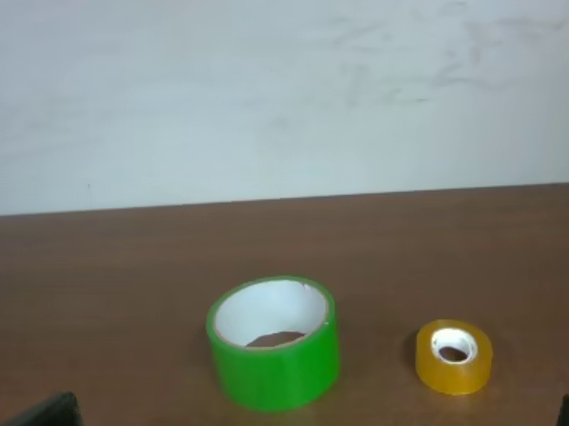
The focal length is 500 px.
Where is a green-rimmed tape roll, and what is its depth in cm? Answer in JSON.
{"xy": [276, 376], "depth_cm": 31.4}
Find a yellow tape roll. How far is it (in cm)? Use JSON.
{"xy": [455, 352], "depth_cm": 35.8}
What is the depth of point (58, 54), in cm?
56.5
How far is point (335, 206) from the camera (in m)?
0.606
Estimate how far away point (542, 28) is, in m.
0.528
